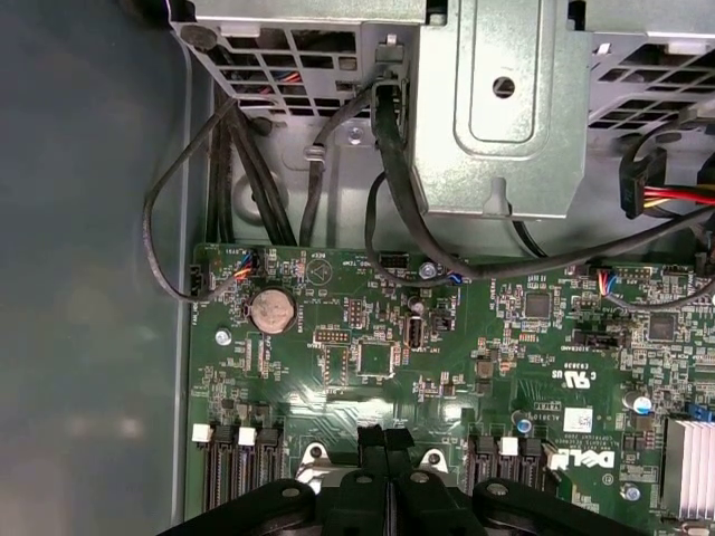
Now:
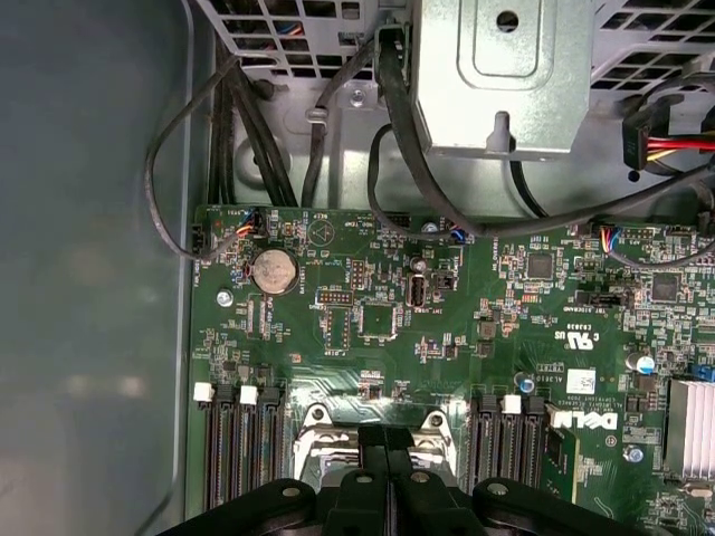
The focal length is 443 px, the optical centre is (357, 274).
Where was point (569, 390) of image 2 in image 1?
[566, 428]
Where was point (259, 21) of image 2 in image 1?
[257, 71]
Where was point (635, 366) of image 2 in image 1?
[631, 406]
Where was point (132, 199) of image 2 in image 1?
[130, 249]
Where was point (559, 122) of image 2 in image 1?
[555, 188]
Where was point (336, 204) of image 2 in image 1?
[334, 241]
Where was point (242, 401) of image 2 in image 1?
[241, 442]
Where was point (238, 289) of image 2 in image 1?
[236, 328]
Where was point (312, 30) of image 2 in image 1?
[309, 78]
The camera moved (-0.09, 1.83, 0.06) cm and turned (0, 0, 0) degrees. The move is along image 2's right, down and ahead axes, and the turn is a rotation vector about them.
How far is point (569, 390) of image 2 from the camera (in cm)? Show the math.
Match in image 1: (566, 428)
Lens distortion: small
Without the rotation = (566, 428) rotated by (0, 0, 0) degrees = (566, 428)
Disparity in y = 428 - 390 = 38 px
Pixels from centre = 428 - 274 = 154 px
Depth = (focal length * move down - pixels from centre * move ahead) / disparity = (443 * 1.83 - 154 * 0.06) / 38 = (810.69 - 9.24) / 38 = 801.45 / 38 = 21.1 cm
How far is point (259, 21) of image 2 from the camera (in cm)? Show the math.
Match in image 1: (257, 71)
Lens distortion: small
Without the rotation = (257, 71) rotated by (0, 0, 0) degrees = (257, 71)
Disparity in y = 71 - 21 = 50 px
Pixels from centre = 71 - 274 = -203 px
Depth = (focal length * move down - pixels from centre * move ahead) / disparity = (443 * 1.83 - (-203) * 0.06) / 50 = (810.69 - (-12.18)) / 50 = 822.87 / 50 = 16.5 cm
